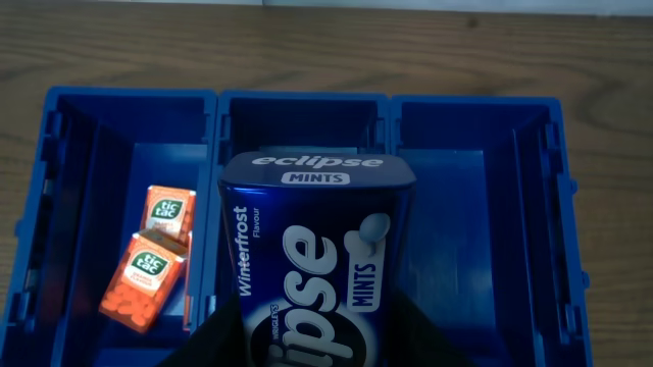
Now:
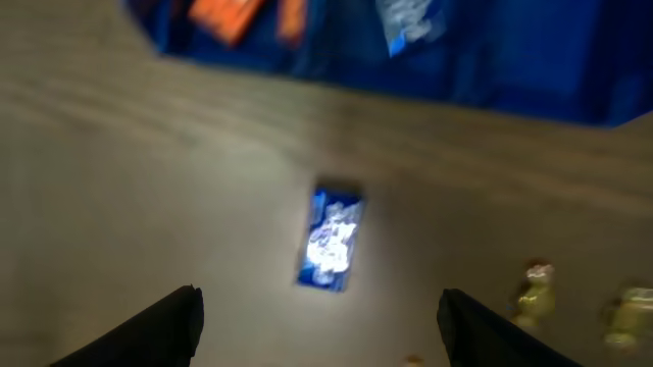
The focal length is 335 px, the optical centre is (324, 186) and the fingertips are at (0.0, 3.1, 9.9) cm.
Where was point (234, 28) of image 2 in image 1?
[143, 319]
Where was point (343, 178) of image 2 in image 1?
out of view
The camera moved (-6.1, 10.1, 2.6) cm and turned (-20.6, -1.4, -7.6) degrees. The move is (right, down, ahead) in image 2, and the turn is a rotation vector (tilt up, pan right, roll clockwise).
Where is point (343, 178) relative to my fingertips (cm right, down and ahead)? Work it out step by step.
Match in image 1: out of view, so can't triangulate
Estimated depth: about 25.8 cm
Right of the camera = (x - centre x) * depth / focal length = (343 - 324) * 25.8 / 335 = 1.5 cm
Down from the camera = (y - centre y) * depth / focal length = (178 - 186) * 25.8 / 335 = -0.6 cm
From the fingertips = (right, down, depth) - fingertips = (1.5, -0.6, 25.8) - (0.0, 3.1, 9.9) = (1.5, -3.7, 15.9) cm
Between the fingers? no
